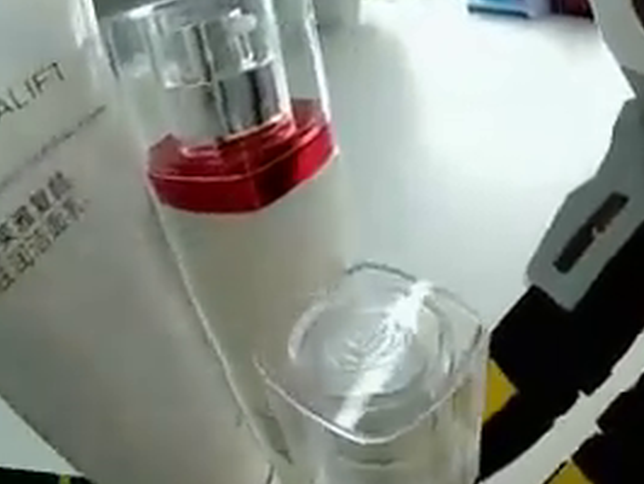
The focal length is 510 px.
Say the depth of the white REVITALIFT tube seen at (27, 252). Tell me briefly.
7.3 centimeters.

How far does the white REVITALIFT tube seen at (27, 252) sit from point (555, 44)? Tell me briefly.
~76.3 centimeters

Along the viewing direction, how far away is point (555, 44)? Tell me briefly.
I'd say 66.3 centimeters.

So how far away from us is point (226, 98) in this picture? Tell me briefly.
It's about 10.5 centimeters away.

What is the depth value of point (499, 30)? Tell me briefly.
I'd estimate 74.9 centimeters.

